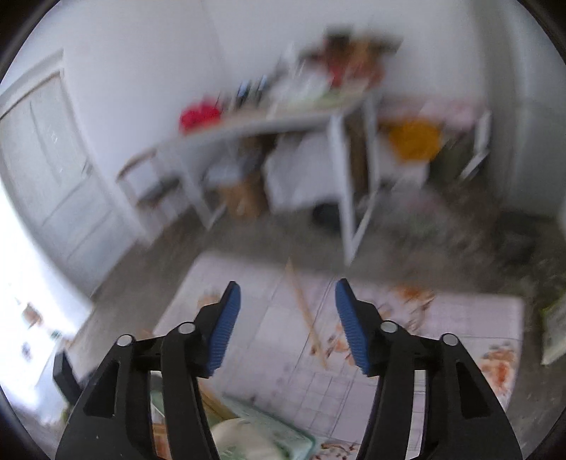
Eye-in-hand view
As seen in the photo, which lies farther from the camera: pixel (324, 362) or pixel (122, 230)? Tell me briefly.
Probably pixel (122, 230).
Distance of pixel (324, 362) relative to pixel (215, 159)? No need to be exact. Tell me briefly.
About 2.2 m.
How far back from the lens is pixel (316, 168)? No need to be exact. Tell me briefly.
The camera is 1.3 m from pixel (316, 168).
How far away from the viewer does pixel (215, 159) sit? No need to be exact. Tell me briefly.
Approximately 2.1 m.
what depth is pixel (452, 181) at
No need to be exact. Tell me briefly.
About 1.3 m.
